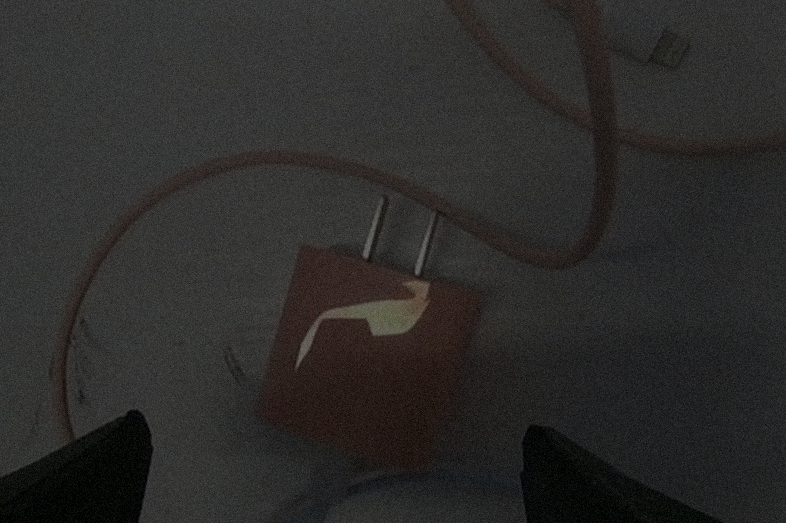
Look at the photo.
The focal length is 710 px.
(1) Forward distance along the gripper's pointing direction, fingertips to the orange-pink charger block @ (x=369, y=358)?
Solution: 12 mm.
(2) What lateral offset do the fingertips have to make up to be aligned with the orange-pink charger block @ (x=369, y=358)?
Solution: 7 mm right.
